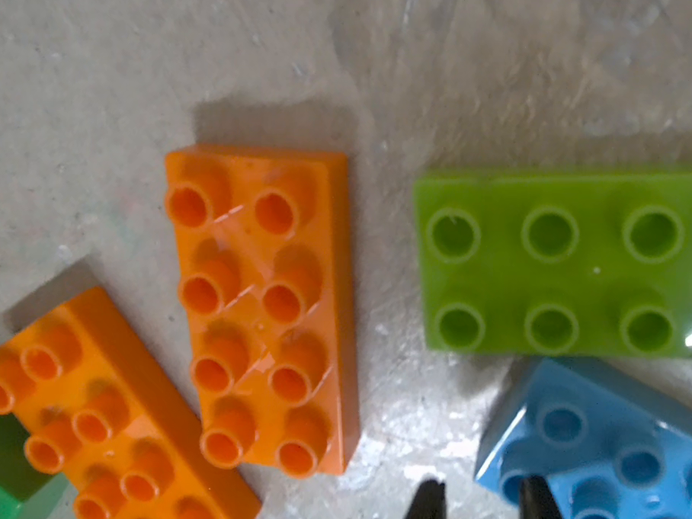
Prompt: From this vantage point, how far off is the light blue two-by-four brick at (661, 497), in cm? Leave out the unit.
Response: 9.1

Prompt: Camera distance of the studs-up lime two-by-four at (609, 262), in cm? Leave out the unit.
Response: 7.8

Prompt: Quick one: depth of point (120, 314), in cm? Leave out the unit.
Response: 13.6

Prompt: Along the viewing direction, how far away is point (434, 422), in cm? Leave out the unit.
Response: 11.6

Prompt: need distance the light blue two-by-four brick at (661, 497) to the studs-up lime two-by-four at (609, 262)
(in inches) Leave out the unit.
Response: 1.9

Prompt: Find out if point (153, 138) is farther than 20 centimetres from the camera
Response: Nope

